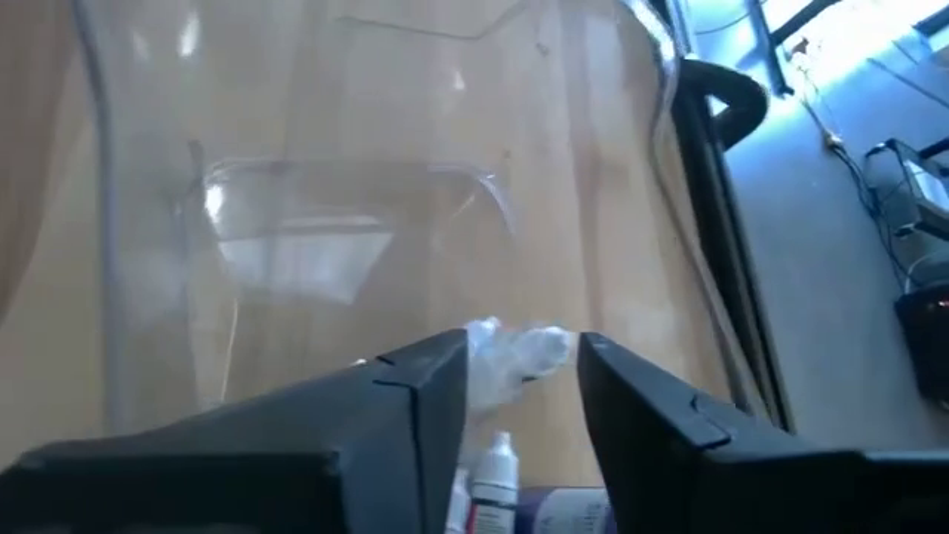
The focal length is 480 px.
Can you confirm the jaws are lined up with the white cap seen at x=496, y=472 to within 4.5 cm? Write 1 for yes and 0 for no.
0
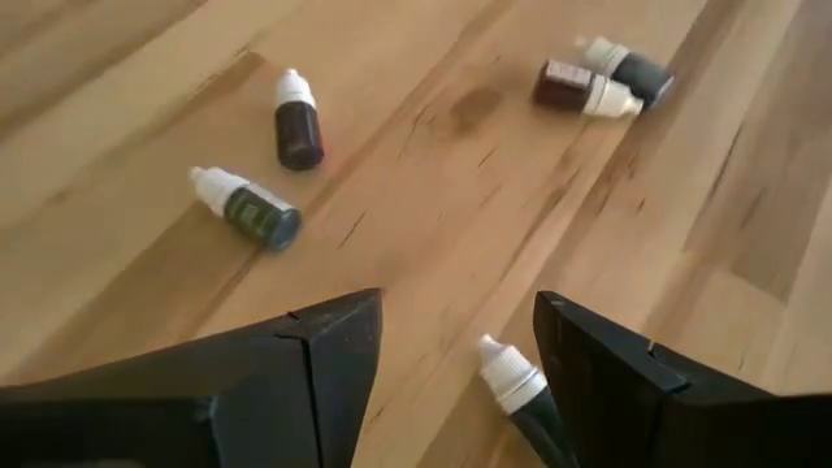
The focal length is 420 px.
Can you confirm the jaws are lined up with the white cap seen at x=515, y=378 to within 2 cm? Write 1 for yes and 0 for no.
0
